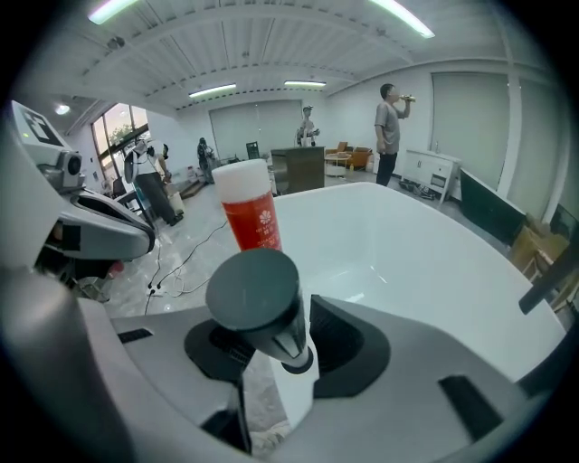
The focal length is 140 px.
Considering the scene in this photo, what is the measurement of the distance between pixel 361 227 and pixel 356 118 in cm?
428.6

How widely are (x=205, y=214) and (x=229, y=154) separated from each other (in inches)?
140.05

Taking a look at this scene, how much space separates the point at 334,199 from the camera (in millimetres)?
690

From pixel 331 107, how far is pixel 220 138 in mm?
4122

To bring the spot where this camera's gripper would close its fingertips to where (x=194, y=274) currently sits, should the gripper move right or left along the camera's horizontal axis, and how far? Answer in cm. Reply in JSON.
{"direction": "left", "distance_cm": 84.4}

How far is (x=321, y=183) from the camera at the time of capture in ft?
5.234

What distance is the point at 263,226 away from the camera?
0.154m

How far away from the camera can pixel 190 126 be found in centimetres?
339.9

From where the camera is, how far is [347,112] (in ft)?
10.826

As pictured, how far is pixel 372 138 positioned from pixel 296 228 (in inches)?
157.09

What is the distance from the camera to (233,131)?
4.007m

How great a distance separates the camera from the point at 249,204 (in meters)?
0.137

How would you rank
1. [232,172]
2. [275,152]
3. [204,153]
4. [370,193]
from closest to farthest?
[232,172] → [370,193] → [275,152] → [204,153]

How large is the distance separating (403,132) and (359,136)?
55.40 inches

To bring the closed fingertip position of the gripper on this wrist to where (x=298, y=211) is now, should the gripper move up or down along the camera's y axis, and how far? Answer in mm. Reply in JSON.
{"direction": "up", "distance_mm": 140}

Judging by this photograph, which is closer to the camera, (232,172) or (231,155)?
(232,172)

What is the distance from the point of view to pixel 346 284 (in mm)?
719

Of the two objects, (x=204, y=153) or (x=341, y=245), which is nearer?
(x=341, y=245)

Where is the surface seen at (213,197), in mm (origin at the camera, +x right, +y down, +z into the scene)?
(-1702, -688, 2721)

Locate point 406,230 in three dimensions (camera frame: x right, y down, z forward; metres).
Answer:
(0.558, 0.006, 0.540)

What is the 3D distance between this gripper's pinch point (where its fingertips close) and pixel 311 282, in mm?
715

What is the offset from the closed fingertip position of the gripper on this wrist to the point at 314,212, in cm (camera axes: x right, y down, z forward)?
(12.8, -13.4, 57.7)

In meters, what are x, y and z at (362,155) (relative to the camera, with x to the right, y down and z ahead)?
(1.934, -1.969, 3.173)

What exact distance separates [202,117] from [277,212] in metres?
5.476

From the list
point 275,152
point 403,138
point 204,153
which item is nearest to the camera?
point 275,152

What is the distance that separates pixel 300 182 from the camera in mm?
1524

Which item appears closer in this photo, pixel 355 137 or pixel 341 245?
pixel 341 245
